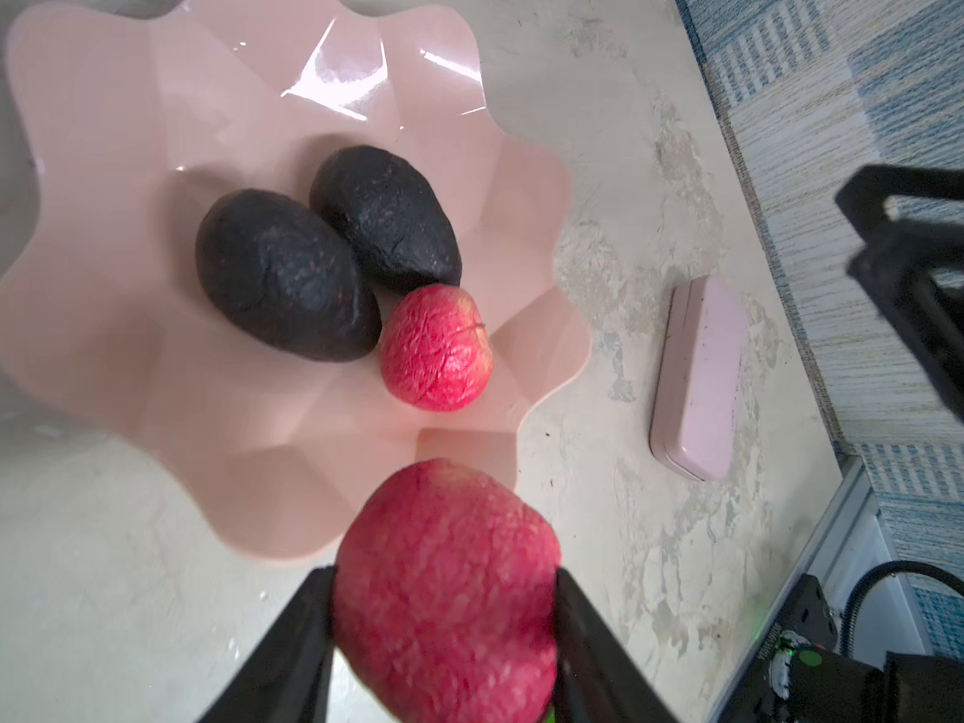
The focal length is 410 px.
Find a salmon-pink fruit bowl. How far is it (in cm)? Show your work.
Position in the image: (197, 103)
Opposite edges: (1, 281), (554, 281)
Apparent size = 554 - 1 = 553 px
Actual size ≈ 23.7 cm
Distance from the camera = focal length * actual size / apparent size = 410 * 23.7 / 553 = 17.6 cm
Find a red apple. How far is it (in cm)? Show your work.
Position in the image: (434, 346)
Opposite edges: (416, 290), (450, 410)
Apparent size = sqrt((450 - 416)^2 + (410 - 290)^2) = 125 px
Actual size ≈ 5.6 cm
Distance from the camera = focal length * actual size / apparent size = 410 * 5.6 / 125 = 18.4 cm
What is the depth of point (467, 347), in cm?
18.9
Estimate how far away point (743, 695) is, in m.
0.345
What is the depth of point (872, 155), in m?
0.438
